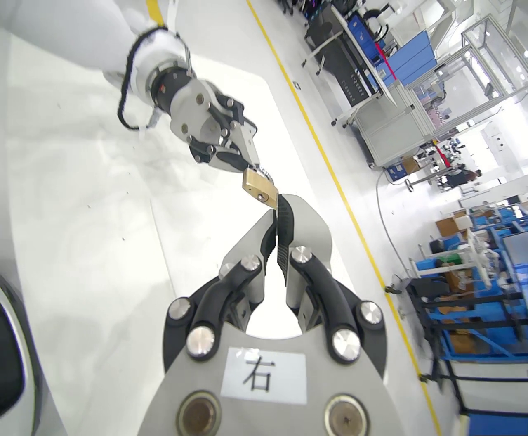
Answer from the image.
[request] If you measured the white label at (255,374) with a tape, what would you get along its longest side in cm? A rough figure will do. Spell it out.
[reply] two centimetres
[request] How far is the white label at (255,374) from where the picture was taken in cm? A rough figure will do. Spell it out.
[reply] five centimetres
